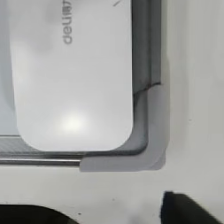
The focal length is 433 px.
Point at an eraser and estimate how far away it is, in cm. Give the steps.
Pixel: (71, 50)
Edges: (10, 43), (131, 42)
Size in pixels = √((131 − 10)² + (43 − 42)²) = 121 px
True size ≈ 5.8 cm
Depth = focal length × true size ÷ size in pixels = 433 × 5.8 ÷ 121 = 20.8 cm
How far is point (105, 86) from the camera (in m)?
0.210
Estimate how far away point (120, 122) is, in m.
0.214
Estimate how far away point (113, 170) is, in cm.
23.8
